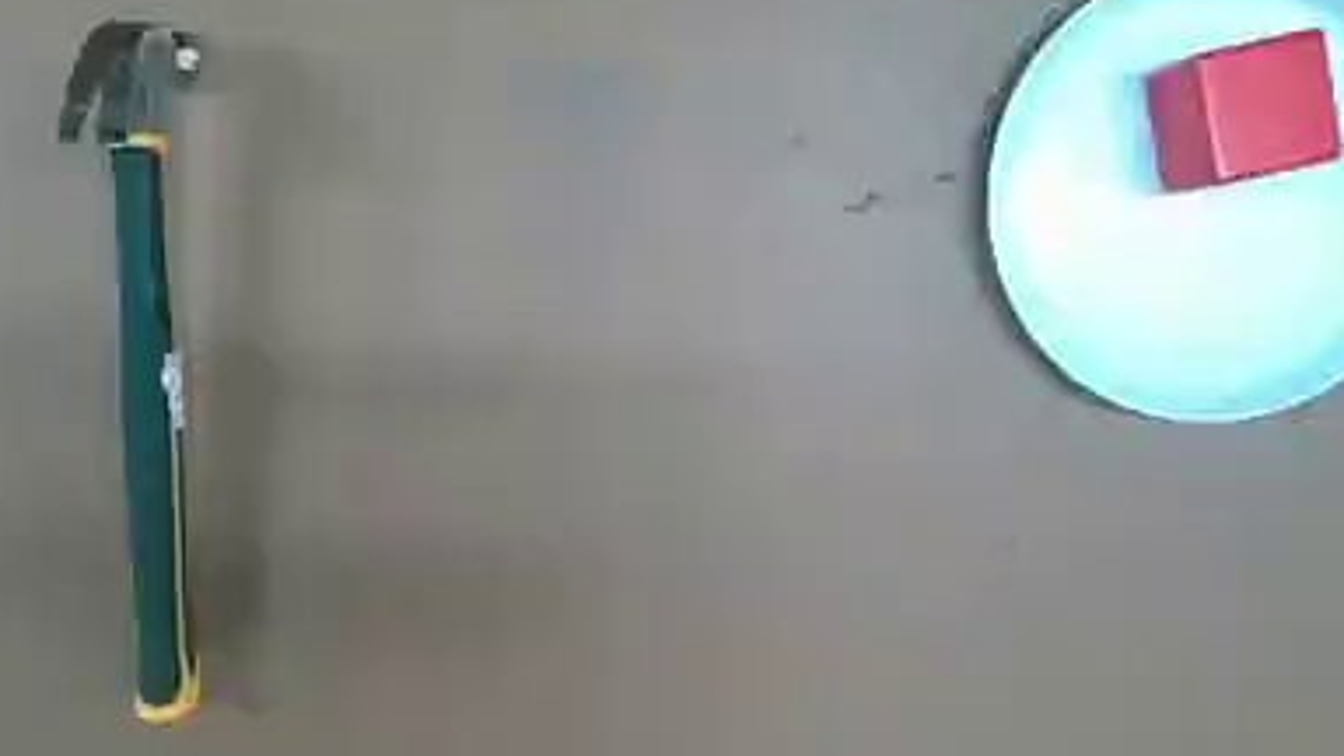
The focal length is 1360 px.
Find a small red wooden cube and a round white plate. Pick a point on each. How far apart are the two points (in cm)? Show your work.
Small red wooden cube: pixel (1240, 110), depth: about 50.4 cm
Round white plate: pixel (1125, 295), depth: about 55.3 cm
Gap across the image: about 6.8 cm
Depth gap = 55.3 - 50.4 = 4.9 cm
Straight-line distance = sqrt(gap across the image^2 + depth gap^2) = sqrt(6.8^2 + 4.9^2) = 8.4 cm
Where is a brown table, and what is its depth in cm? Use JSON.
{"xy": [600, 631], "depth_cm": 58.4}
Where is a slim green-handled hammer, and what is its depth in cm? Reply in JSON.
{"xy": [155, 418], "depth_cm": 52.3}
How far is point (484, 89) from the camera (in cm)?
55.1
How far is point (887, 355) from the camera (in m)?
0.564
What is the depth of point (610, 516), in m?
0.576
